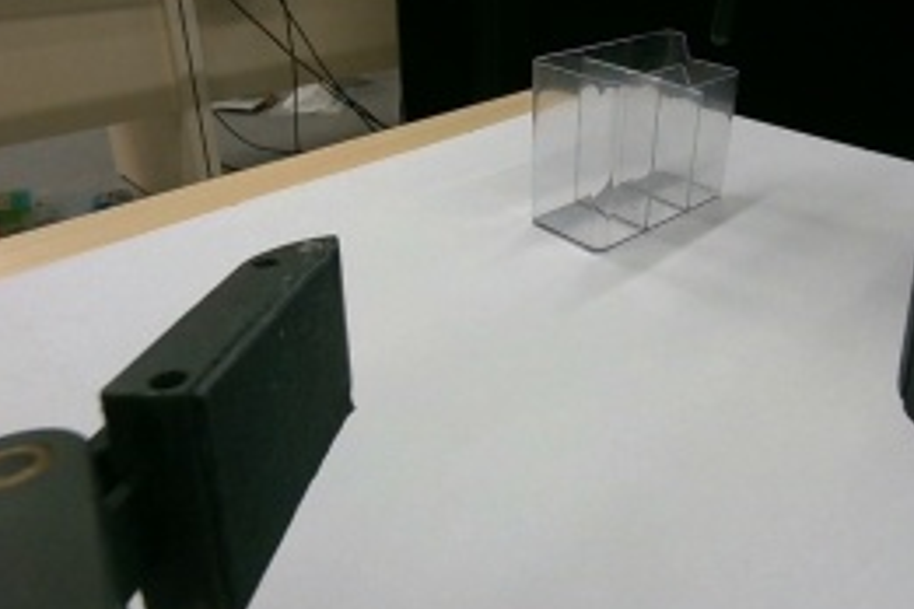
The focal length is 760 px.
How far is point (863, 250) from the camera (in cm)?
45.4
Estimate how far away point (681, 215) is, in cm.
48.7
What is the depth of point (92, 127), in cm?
150.2
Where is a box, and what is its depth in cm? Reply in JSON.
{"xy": [632, 103], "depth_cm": 41.1}
